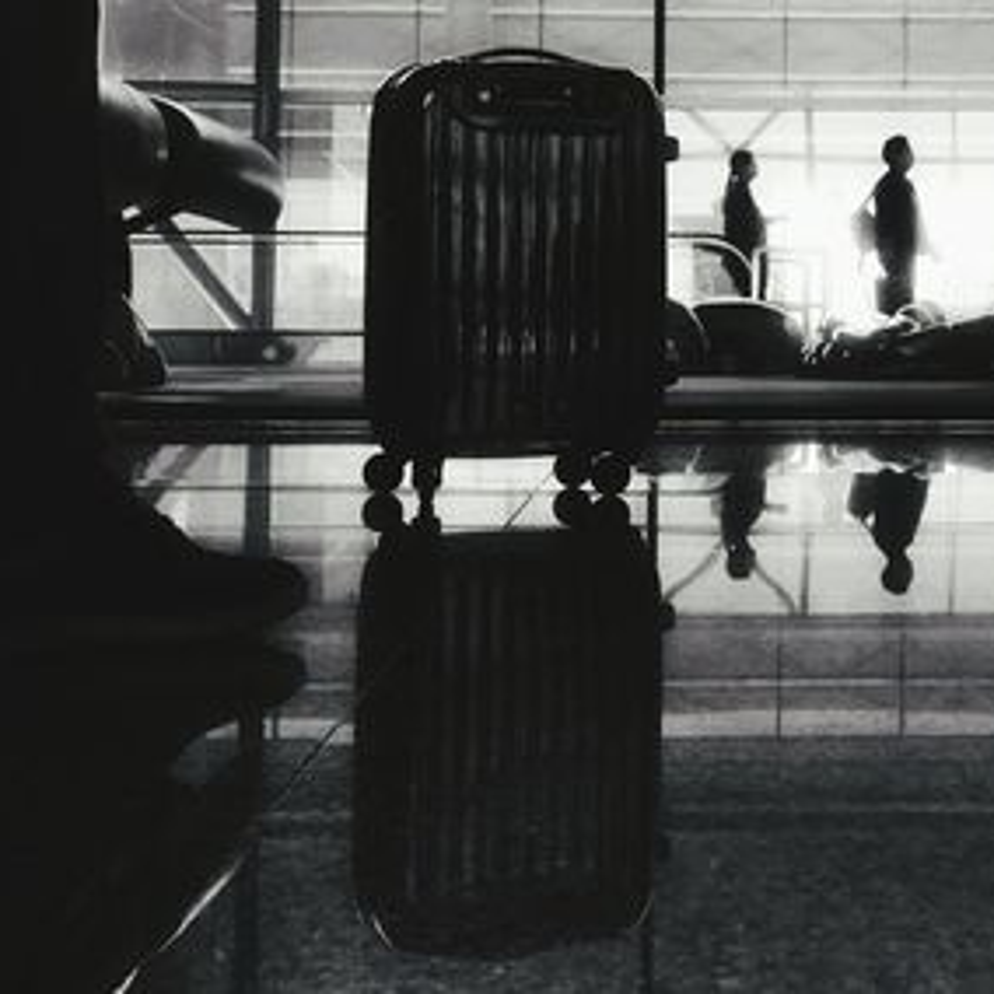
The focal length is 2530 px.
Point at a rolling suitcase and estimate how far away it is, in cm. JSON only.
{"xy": [516, 267], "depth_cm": 314.6}
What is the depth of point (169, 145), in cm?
343.8
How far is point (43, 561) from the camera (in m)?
2.13
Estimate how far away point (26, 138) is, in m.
2.17
